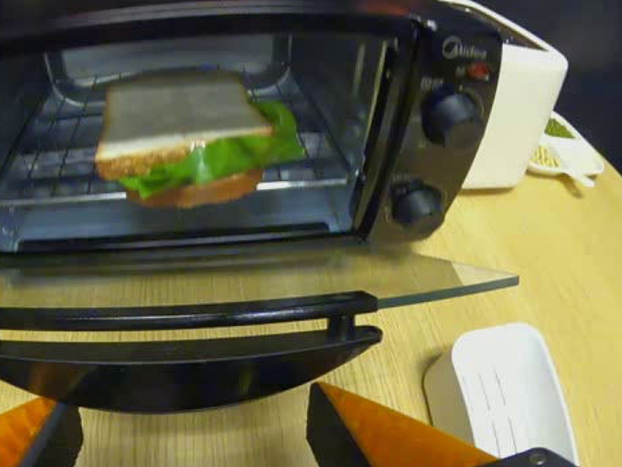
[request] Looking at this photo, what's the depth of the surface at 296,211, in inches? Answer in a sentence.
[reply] From where the picture was taken, the surface at 296,211 is about 11.3 in away.
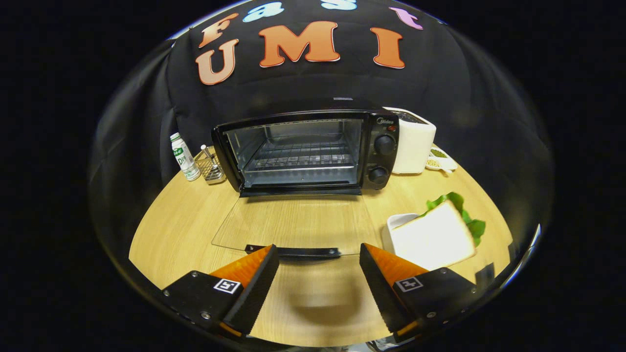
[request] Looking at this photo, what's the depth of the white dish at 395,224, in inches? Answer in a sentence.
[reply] From where the picture was taken, the white dish at 395,224 is about 9.1 in away.
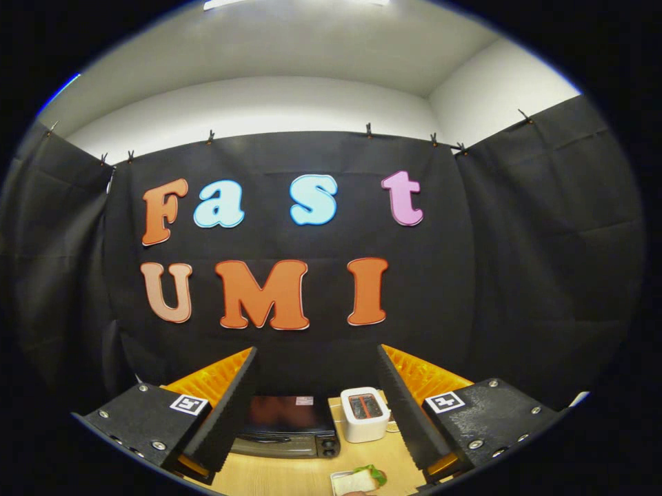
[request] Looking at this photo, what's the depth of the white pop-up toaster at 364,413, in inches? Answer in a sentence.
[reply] From where the picture was taken, the white pop-up toaster at 364,413 is about 17.7 in away.
